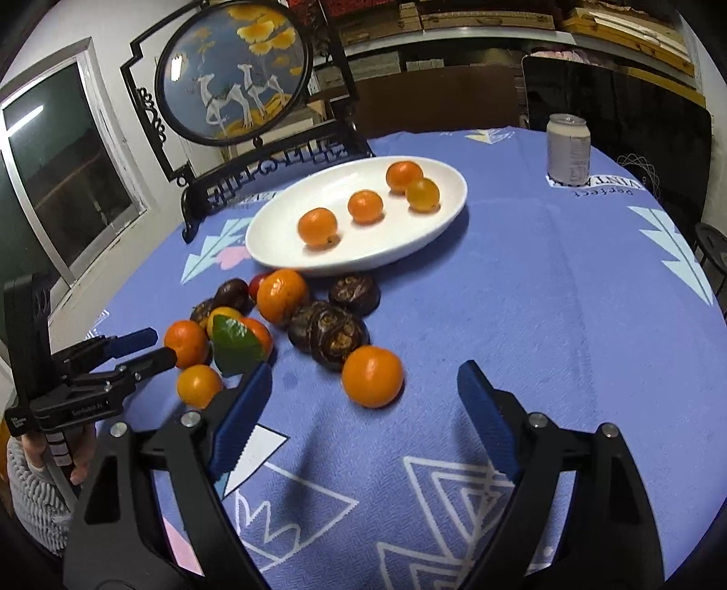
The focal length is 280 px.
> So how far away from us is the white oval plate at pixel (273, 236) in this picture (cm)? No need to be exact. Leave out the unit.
32
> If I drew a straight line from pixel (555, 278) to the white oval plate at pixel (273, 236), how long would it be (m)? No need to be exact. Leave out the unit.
0.30
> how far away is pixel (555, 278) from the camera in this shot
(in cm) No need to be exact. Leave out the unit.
19
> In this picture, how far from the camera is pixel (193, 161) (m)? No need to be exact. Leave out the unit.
1.20
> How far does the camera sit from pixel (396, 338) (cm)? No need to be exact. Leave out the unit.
19
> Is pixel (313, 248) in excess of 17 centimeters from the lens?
Yes
